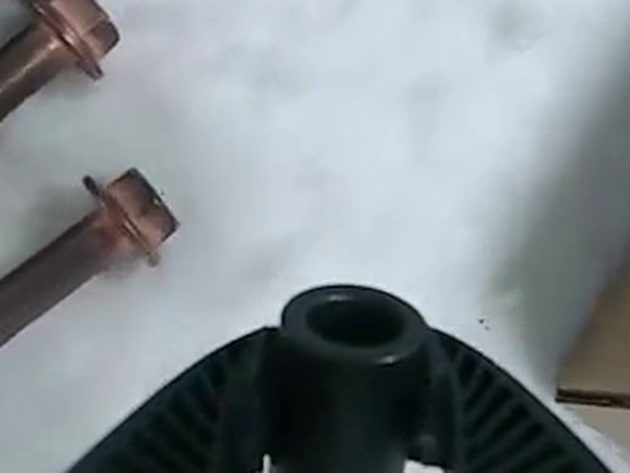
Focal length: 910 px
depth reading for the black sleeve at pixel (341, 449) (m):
0.119
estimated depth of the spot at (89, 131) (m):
0.182
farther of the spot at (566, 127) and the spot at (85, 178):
spot at (566, 127)
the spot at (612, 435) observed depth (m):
0.176
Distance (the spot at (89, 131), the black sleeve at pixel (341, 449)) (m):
0.092
